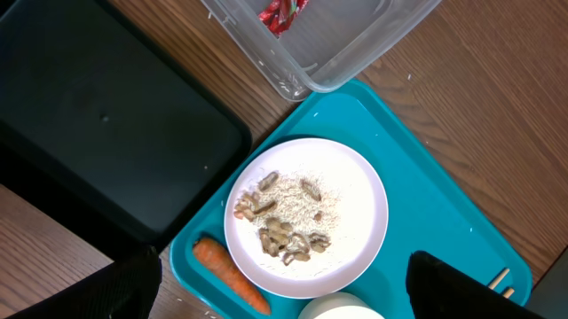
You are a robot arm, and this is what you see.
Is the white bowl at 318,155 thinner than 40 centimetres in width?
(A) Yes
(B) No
A
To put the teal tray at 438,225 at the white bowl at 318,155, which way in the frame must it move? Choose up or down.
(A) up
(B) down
A
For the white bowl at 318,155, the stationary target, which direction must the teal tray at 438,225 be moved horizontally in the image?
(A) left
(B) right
A
